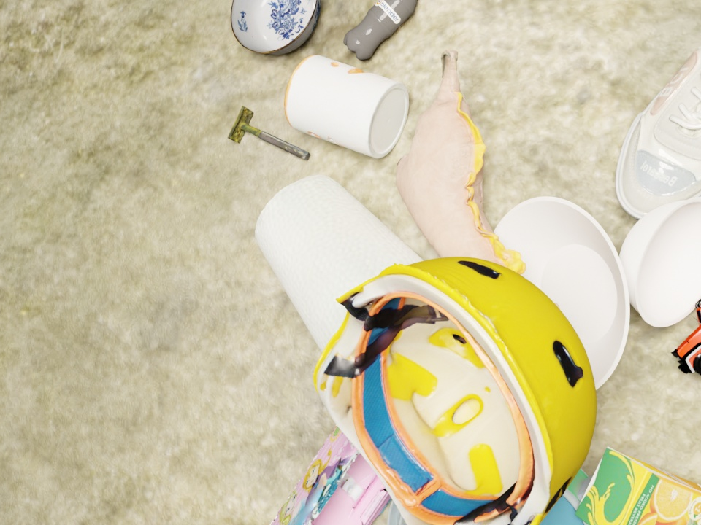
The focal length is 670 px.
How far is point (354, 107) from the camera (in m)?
0.66
